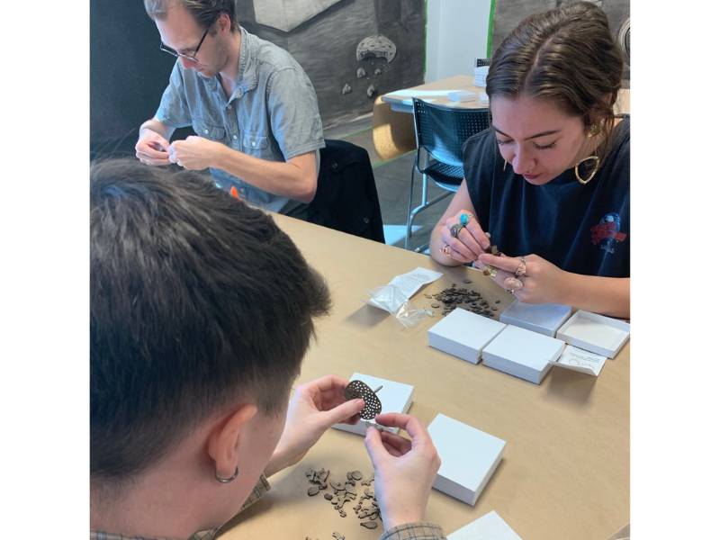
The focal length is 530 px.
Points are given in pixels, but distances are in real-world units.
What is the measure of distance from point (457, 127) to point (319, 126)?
0.92 metres

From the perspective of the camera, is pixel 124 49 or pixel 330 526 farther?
pixel 124 49

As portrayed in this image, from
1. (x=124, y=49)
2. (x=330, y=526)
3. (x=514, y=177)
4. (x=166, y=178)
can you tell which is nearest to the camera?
(x=166, y=178)

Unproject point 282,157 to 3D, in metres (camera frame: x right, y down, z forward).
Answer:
(-0.27, -0.39, 1.83)

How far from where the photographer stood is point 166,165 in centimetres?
163

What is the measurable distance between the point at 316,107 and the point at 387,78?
8.38 ft

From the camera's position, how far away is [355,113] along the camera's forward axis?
3.89m

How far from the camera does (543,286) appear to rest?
3.55ft

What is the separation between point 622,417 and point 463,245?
0.51 m

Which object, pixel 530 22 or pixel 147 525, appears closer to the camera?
pixel 147 525

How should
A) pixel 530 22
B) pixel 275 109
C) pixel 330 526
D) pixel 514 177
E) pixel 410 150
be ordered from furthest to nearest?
1. pixel 410 150
2. pixel 275 109
3. pixel 514 177
4. pixel 530 22
5. pixel 330 526

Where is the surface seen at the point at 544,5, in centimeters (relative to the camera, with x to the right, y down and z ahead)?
(139, -198, 397)

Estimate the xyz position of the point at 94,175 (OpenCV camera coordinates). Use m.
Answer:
(-0.24, -0.09, 0.48)

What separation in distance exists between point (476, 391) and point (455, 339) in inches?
4.5

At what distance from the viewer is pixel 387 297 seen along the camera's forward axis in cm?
116

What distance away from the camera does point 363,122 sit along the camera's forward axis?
3986mm

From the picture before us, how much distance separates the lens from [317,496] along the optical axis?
0.77 m

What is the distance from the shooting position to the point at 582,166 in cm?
124

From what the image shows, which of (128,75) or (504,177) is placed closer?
(504,177)

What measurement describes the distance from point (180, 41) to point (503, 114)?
1036 mm

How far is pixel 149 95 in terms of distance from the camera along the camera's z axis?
9.55 ft

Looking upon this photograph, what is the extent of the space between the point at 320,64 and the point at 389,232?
3.94 feet

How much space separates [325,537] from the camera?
701 millimetres
